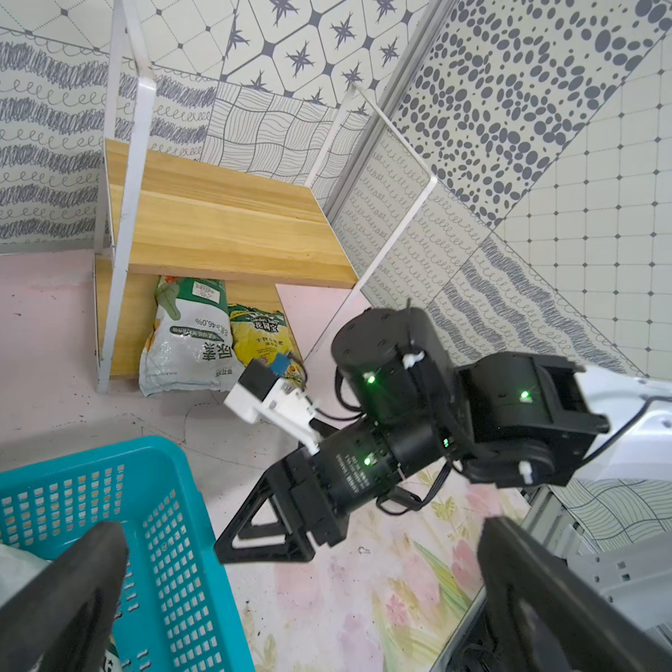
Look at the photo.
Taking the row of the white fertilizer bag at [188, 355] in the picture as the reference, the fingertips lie below it.
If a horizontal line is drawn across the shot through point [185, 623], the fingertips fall above it.
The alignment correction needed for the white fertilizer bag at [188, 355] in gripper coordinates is 14 cm left and 16 cm down.
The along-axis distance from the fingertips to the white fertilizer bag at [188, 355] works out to 35 cm.
